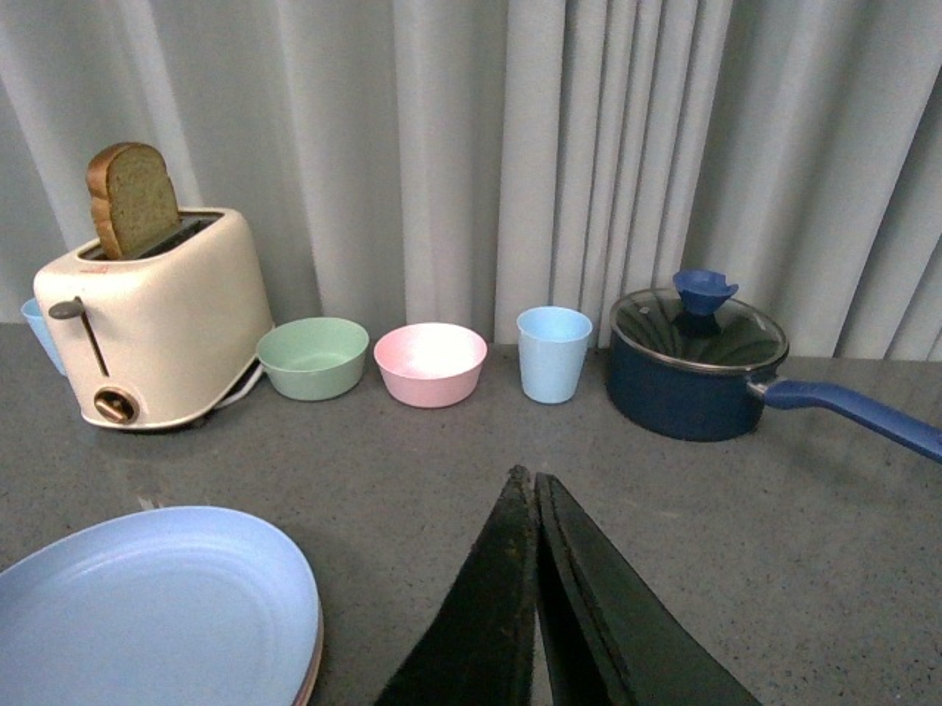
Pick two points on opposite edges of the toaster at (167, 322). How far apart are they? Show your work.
Actual span ≈ 21.4 cm
Endpoints: (62, 359), (264, 289)
Span in pixels = √((264 − 62)² + (359 − 289)²) = 214 px
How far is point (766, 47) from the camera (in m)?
0.57
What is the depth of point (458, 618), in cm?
6.6
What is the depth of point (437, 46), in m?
0.55
